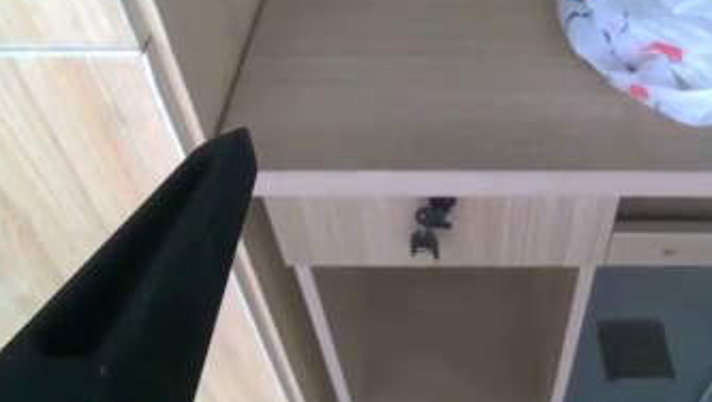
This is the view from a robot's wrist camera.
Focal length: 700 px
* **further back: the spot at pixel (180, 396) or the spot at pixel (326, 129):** The spot at pixel (326, 129)
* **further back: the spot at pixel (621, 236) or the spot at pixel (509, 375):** The spot at pixel (509, 375)
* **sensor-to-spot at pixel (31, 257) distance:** 65.7 centimetres
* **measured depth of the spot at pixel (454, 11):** 64.2 centimetres
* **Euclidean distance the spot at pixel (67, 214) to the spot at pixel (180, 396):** 54.0 centimetres
